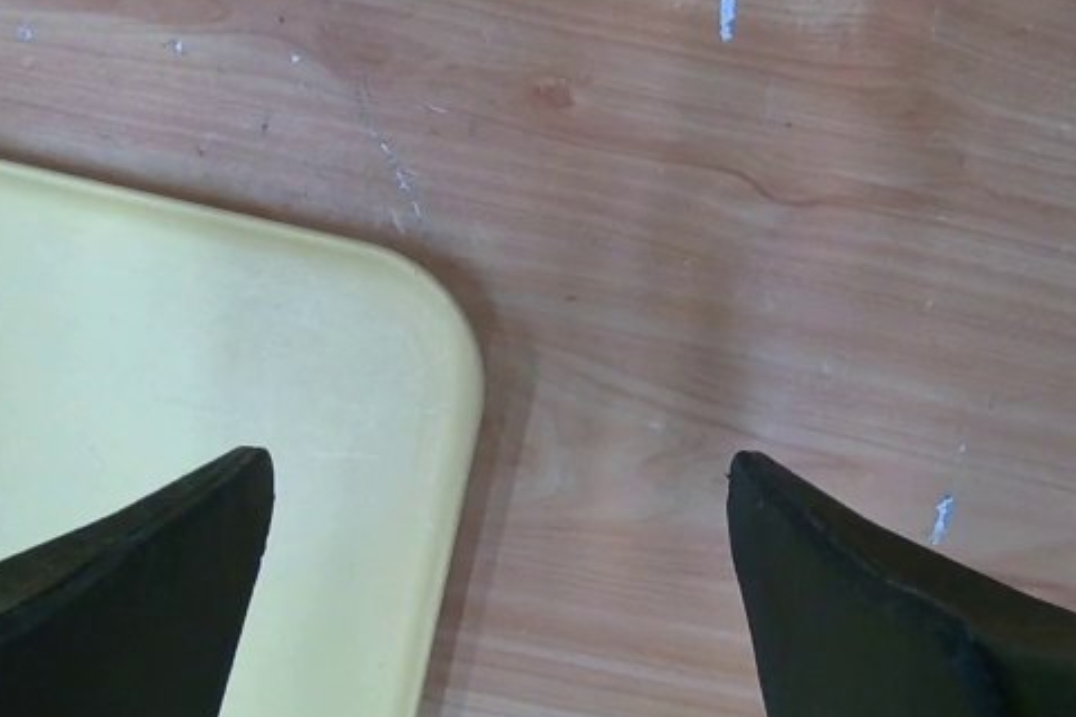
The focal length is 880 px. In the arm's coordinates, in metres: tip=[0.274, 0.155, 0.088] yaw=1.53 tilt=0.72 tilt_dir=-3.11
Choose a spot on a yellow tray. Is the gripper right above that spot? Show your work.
Yellow tray: pixel (59, 337)
Where the gripper would land: (527, 391)
Gap right in the picture ≈ -0.123 m
Gap up in the picture ≈ 0.013 m
Picture right, in the arm's axes = (cos(yaw), sin(yaw)) = (cos(1.53), sin(1.53)) = (0.041, 0.999)
Picture up, in the arm's axes = (-sin(yaw), cos(yaw)) = (-0.999, 0.041)
Move = gap right * picture right + gap up * picture up = -0.123 * (0.041, 0.999) + 0.013 * (-0.999, 0.041) = (-0.018, -0.122) m
Goal = tip + move = (0.274, 0.155) + (-0.018, -0.122) = (0.256, 0.033) m
Length of the move = sqrt((-0.018)^2 + (-0.122)^2) = 0.123 m
Lined up (within 0.02 m)? 0.123 >= 0.02, so no
